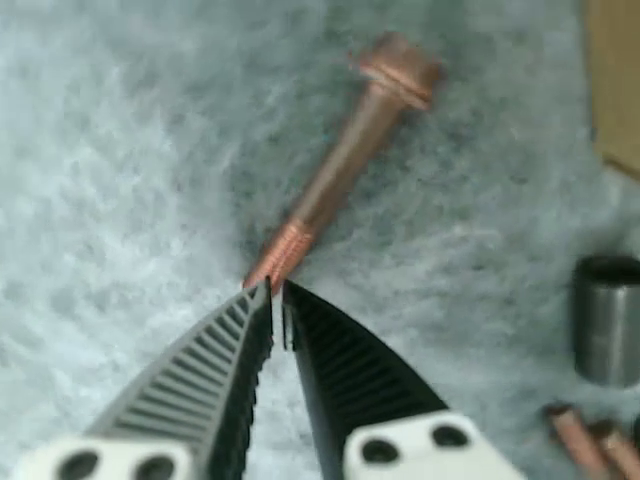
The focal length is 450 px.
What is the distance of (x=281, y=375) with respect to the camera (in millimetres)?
142

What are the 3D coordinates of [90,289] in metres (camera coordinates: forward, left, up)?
(0.128, 0.065, -0.012)

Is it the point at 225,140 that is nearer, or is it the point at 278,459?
the point at 225,140

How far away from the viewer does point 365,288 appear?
130 mm

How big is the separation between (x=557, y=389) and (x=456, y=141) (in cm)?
9.0

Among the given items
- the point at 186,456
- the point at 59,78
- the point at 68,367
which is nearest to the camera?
the point at 186,456

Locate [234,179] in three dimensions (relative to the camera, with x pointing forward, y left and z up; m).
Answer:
(0.116, 0.022, 0.017)

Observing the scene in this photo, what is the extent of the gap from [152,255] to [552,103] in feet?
0.360

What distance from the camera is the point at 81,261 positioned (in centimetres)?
12.4

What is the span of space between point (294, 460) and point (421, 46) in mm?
135

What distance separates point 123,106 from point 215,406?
2.89 inches

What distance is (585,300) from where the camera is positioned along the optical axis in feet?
0.417

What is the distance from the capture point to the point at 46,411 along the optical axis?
14.7 centimetres

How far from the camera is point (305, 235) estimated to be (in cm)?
12.2

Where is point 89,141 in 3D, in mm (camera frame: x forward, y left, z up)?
(112, 57, 26)

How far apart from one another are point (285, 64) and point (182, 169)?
37mm

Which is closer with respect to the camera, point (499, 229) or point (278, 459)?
point (499, 229)

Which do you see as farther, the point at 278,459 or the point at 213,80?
the point at 278,459

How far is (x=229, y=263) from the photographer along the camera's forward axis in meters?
0.126

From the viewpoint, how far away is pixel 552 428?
0.154m

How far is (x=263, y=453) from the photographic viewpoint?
15.5 cm

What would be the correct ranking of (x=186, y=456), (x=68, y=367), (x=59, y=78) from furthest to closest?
(x=68, y=367) → (x=59, y=78) → (x=186, y=456)

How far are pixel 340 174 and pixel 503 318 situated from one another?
66 millimetres
